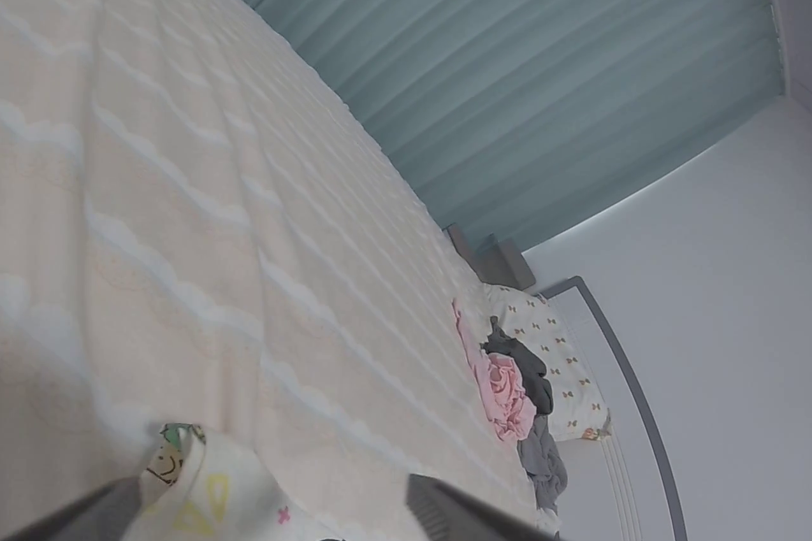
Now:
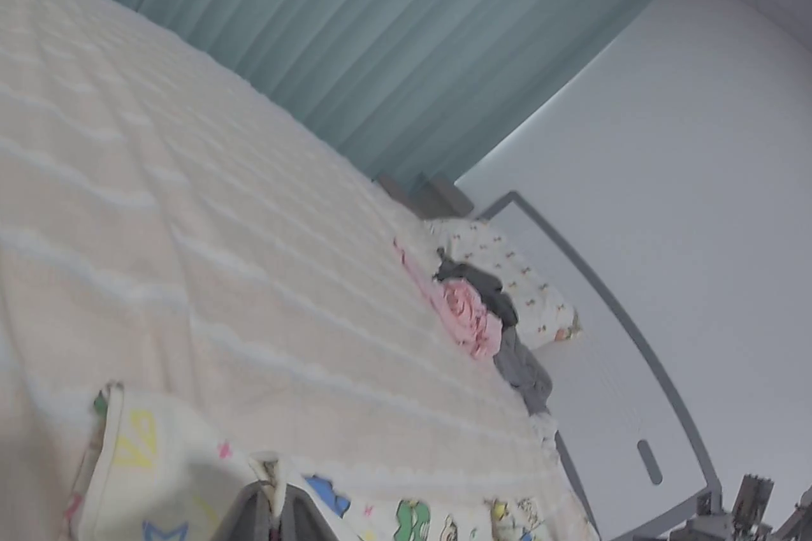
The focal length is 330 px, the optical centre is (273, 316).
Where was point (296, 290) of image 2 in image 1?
[358, 339]
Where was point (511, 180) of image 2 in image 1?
[578, 265]
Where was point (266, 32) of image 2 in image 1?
[374, 61]
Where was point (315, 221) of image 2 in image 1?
[387, 267]
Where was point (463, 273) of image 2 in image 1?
[512, 350]
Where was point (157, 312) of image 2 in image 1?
[229, 339]
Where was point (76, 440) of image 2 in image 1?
[127, 458]
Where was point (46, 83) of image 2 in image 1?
[161, 65]
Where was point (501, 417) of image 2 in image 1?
[511, 505]
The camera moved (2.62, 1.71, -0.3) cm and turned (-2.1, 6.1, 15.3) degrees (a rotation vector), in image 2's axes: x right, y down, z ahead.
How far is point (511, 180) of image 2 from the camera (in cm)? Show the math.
Match in image 1: (578, 265)
Lens distortion: too large to triangulate
Depth ≈ 135.2 cm
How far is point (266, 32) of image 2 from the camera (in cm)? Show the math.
Match in image 1: (374, 61)
Lens distortion: too large to triangulate
Depth ≈ 96.5 cm
